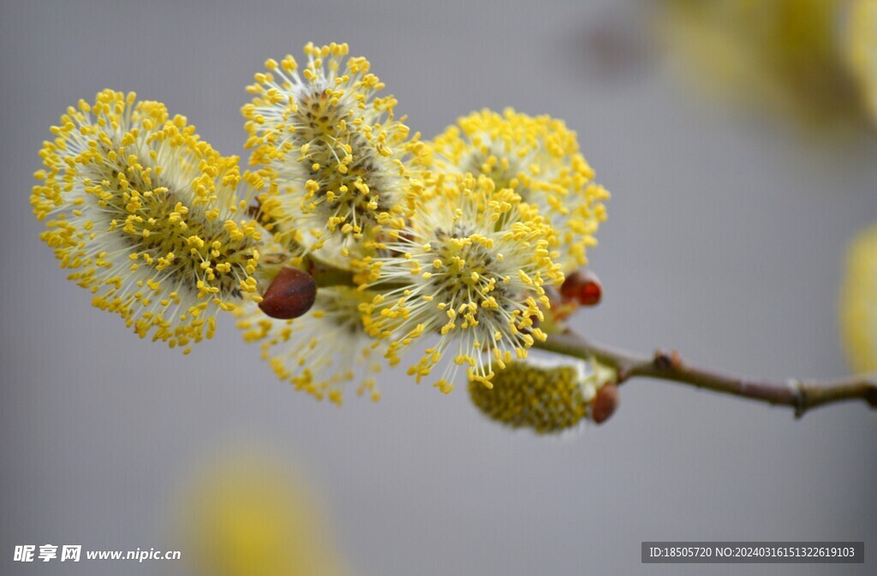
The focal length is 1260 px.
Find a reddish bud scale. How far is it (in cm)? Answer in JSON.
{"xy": [289, 294], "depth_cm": 14.5}
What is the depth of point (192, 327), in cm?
14.7
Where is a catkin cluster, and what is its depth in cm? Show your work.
Position in the image: (325, 228)
Edges: (31, 197), (583, 254)
Size in the image = sqrt((583 - 31)**2 + (254 - 197)**2) = 555 px
Actual size ~ 6.6 cm
Depth = focal length * actual size / size in the image = 1260 * 6.6 / 555 = 15.0 cm
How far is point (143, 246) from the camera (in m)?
0.15
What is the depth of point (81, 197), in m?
0.15
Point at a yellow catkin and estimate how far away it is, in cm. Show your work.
Position in the image: (146, 216)
Edges: (70, 109), (215, 324)
Size in the image = sqrt((215 - 70)**2 + (324 - 109)**2) = 259 px
Actual size ~ 3.0 cm
Depth = focal length * actual size / size in the image = 1260 * 3.0 / 259 = 14.6 cm
